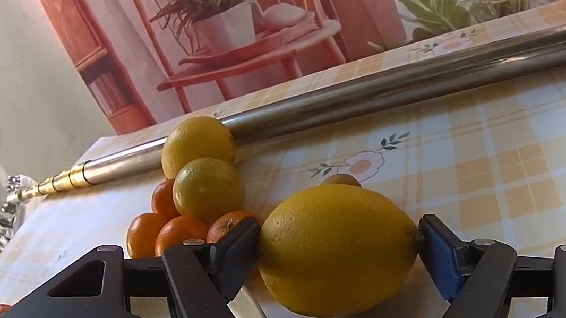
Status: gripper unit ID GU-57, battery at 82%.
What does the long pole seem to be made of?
It seems to be made of shiny metal.
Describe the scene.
A gripper is closed around a large yellow fruit above a table covered in a checked, floral cloth. Several smaller orange, yellow and greenish fruits are piled beside it. Behind them lie a long metal pole and a picture of a chair with a potted plant.
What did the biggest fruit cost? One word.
Unknown
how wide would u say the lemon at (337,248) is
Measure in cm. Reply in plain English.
Somewhere near 5.0 cm.
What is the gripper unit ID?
The gripper unit ID is GU-57.
